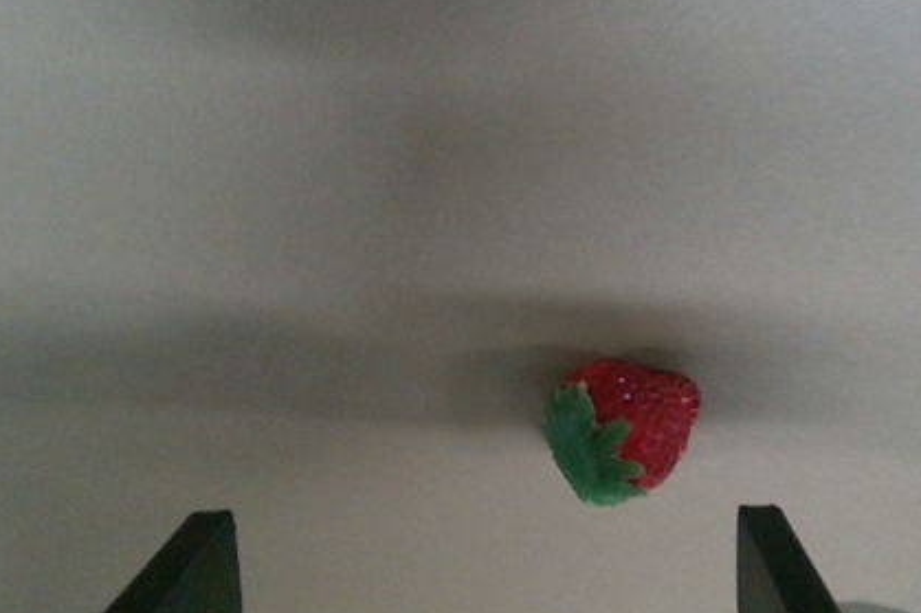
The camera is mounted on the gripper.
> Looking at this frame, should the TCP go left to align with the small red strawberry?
nope
